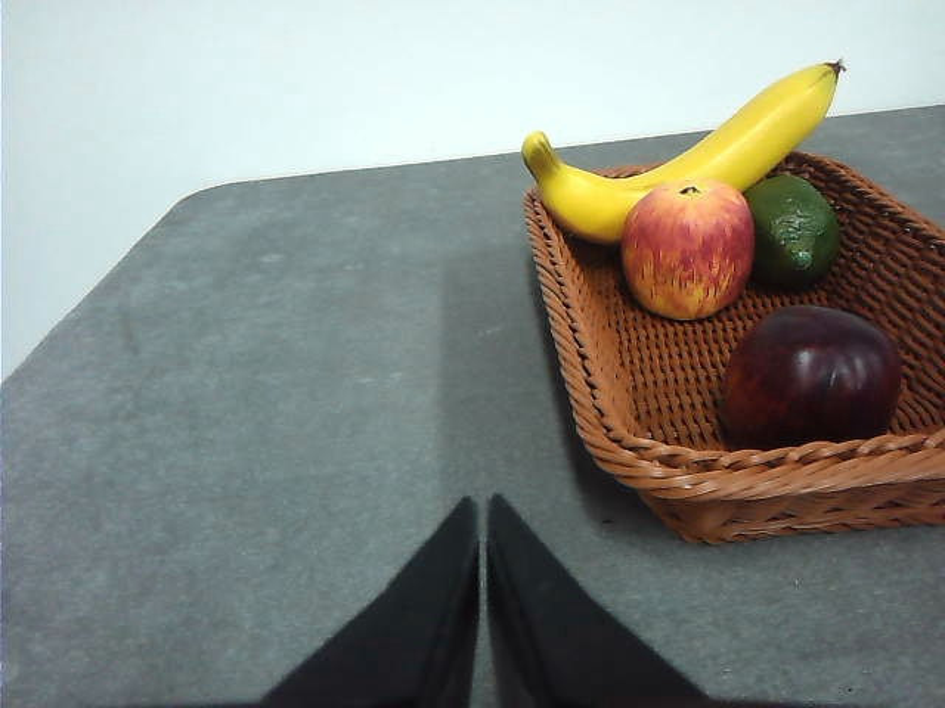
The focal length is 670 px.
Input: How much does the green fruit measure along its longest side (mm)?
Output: 68 mm
